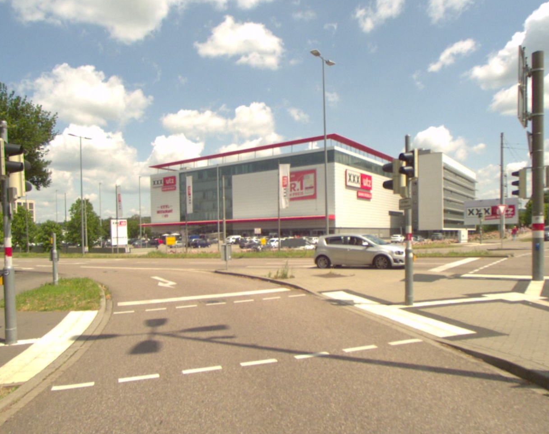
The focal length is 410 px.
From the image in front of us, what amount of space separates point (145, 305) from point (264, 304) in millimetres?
3253

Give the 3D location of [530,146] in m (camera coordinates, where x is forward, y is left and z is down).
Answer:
(11.60, -6.85, -1.87)

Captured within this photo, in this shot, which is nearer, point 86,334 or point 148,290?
point 86,334

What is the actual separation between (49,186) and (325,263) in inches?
643

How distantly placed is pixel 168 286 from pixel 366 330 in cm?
944

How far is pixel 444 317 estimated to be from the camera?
26.4 feet

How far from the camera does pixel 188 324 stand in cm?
810

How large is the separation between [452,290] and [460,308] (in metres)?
2.72

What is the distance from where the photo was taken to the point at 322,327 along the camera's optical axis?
750cm

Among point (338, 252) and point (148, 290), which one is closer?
point (148, 290)

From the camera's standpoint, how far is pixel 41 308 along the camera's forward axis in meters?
10.1

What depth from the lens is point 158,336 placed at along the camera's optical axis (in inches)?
283

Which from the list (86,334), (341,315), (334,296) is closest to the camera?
(86,334)

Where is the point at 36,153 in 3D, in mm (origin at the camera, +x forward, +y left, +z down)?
(18842, 11068, -2867)

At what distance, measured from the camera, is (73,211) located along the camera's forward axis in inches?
2876

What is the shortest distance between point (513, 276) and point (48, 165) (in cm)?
2133

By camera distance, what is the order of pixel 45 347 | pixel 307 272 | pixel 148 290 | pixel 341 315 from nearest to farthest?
pixel 45 347 → pixel 341 315 → pixel 148 290 → pixel 307 272

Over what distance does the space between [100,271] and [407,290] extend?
57.3 feet

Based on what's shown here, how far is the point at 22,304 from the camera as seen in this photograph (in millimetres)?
10662

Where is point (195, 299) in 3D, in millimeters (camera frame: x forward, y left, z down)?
(11395, 2274, 2338)

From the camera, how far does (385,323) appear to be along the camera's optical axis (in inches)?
305

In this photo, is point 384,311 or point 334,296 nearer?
point 384,311

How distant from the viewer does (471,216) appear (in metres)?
72.7
